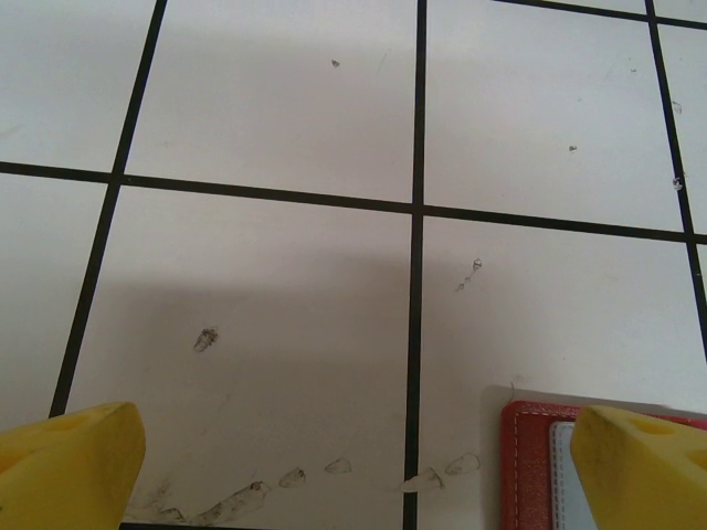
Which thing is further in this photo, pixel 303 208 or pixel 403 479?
pixel 303 208

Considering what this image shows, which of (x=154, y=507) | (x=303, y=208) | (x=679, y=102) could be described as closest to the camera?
(x=154, y=507)

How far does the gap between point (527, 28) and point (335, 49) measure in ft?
0.264

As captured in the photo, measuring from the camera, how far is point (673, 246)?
154mm

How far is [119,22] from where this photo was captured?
0.523ft

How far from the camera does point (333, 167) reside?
0.492 ft

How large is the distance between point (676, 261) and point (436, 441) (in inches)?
4.21

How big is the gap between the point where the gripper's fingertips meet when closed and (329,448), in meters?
0.036

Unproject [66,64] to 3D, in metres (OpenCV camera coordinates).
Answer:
(-0.100, -0.071, 0.152)

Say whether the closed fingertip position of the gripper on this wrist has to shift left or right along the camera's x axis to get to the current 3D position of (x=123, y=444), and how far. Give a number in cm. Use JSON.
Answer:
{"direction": "left", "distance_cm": 4.8}

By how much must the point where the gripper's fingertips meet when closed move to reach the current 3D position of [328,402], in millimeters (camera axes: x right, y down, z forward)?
(-8, 5, 34)

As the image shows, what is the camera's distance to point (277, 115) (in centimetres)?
15.4

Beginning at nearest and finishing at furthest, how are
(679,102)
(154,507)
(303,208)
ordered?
(154,507) < (303,208) < (679,102)

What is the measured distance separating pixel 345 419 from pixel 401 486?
24mm

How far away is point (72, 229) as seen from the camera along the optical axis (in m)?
0.135

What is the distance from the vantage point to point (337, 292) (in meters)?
0.137

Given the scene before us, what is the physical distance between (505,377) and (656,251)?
7.4cm

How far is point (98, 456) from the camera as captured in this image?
80mm

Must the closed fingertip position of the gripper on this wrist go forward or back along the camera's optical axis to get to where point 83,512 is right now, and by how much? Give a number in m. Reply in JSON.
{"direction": "back", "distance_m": 0.018}

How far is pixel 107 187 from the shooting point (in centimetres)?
14.0

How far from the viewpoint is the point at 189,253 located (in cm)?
13.7

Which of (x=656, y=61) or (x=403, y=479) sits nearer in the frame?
(x=403, y=479)

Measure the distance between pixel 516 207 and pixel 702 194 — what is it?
0.243 feet

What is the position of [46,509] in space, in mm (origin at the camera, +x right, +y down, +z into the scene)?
(-47, 38, 67)

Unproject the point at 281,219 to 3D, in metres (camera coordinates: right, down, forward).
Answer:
(-0.023, -0.016, 0.143)

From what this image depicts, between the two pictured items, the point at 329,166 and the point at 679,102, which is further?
the point at 679,102

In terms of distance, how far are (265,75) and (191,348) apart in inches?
3.92
